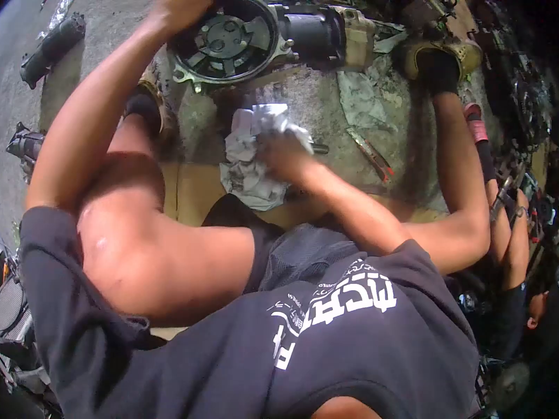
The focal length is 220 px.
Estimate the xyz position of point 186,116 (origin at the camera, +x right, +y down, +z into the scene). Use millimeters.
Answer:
(-221, -228, 452)

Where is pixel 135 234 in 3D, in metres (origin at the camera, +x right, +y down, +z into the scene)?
(-0.113, 0.020, 0.142)

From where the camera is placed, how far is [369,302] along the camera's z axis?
0.637 ft

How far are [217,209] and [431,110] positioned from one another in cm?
64.0

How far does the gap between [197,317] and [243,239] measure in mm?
156

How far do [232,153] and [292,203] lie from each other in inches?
9.14

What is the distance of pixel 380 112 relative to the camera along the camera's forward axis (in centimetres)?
45.9

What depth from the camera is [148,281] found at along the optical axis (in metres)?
0.132

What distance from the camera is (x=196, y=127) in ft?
1.516

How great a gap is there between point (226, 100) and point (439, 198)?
2.254ft

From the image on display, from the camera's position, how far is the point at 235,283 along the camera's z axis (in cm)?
25.6

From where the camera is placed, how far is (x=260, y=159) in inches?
17.59

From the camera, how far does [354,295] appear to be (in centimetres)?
20.5

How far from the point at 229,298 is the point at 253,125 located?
35.6 cm

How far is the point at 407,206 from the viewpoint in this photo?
548 mm

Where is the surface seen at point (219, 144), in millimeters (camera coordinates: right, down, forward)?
(-138, -154, 476)

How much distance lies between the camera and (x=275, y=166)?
424mm
